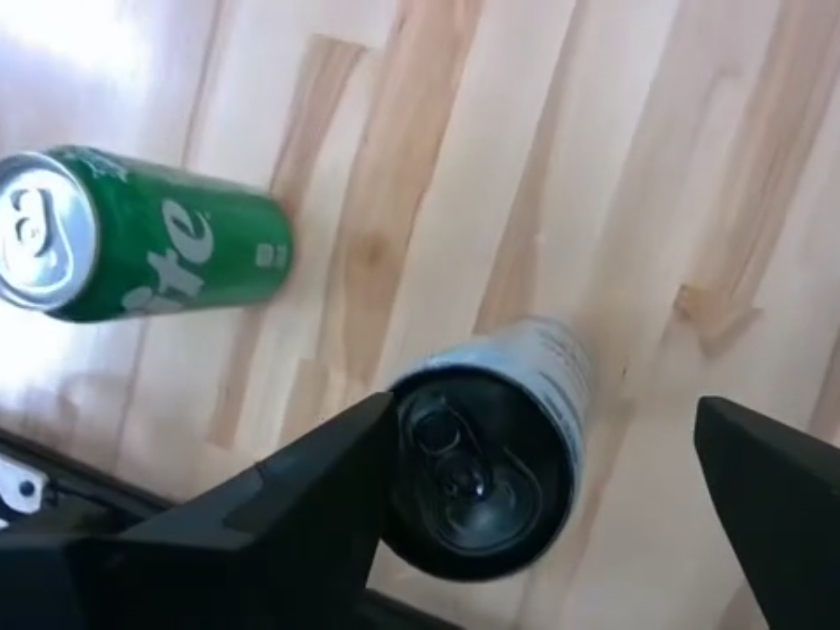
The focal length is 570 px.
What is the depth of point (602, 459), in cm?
29.0
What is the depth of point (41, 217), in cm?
19.1
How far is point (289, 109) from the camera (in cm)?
30.0
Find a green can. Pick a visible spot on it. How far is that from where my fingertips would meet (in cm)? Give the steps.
Where the fingertips would meet: at (549, 419), depth: about 11.0 cm
Green can: at (112, 237), depth: about 19.3 cm
Ahead = object depth - fingertip depth = 19.3 - 11.0 = 8.3 cm
Right of the fingertips: about -14.2 cm
Down from the fingertips: about -4.8 cm
Straight-line distance = sqrt(ahead^2 + right^2 + down^2) = sqrt(8.3^2 + (-14.2)^2 + (-4.8)^2) = 17.1 cm
